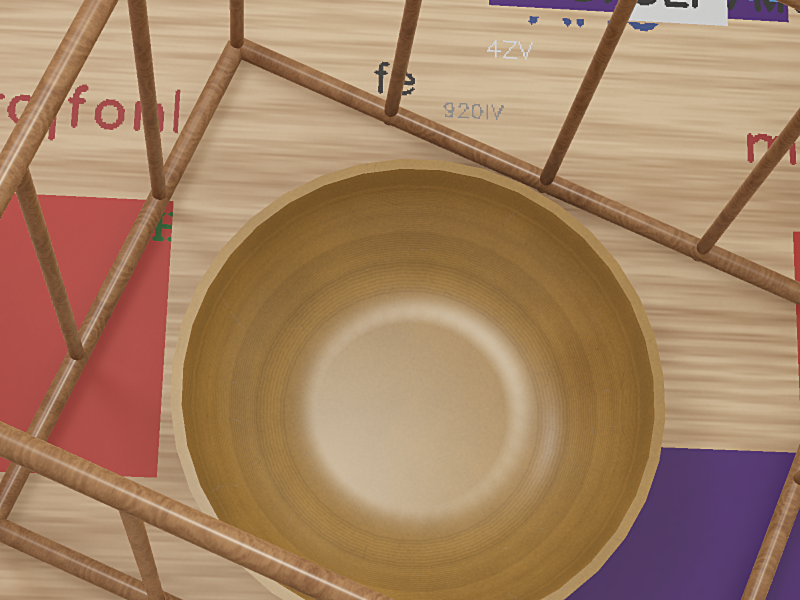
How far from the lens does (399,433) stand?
20.91 inches

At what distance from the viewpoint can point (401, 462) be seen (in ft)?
1.735

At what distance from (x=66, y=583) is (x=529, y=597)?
128mm

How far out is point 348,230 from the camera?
53.5 cm

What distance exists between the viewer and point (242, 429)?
1.709ft

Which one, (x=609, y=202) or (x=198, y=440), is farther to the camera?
(x=609, y=202)

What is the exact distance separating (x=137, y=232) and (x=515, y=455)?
4.99 inches

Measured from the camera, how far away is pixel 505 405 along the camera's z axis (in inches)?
21.11

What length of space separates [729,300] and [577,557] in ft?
0.327

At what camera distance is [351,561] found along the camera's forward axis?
514mm

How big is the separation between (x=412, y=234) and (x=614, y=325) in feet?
0.211

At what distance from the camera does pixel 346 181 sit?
1.720ft

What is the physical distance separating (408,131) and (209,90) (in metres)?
0.061

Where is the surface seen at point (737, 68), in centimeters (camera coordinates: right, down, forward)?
(10.5, -7.2, 57.8)

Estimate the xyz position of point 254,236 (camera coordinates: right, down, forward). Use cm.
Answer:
(-4.1, -1.8, 51.9)

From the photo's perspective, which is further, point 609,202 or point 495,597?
point 609,202

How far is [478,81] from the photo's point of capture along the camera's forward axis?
569 mm

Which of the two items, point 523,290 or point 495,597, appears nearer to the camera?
point 495,597

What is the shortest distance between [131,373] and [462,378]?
0.313ft

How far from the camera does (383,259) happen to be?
0.541 meters

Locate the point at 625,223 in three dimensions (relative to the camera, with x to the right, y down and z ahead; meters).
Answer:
(0.067, -0.023, 0.553)
